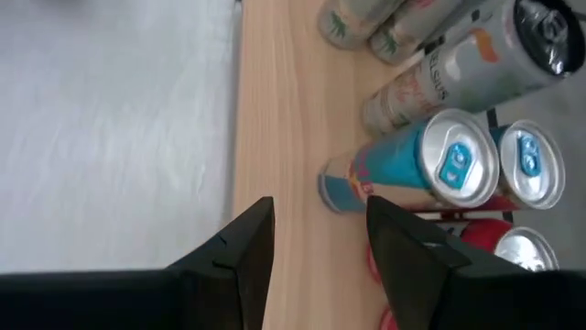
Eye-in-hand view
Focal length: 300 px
how far away is the spot at pixel (x=339, y=49) from the camera in this shot
30.9 cm
how far away is the spot at pixel (x=585, y=182) from the camera in this shot
155.3 cm
how far away is the spot at pixel (x=51, y=194) from the camera in this shot
24.9 cm
how far away is the spot at pixel (x=35, y=280) from the camera in this shot
3.4 cm
how far away is the spot at pixel (x=183, y=215) from the camera in this shot
28.0 cm
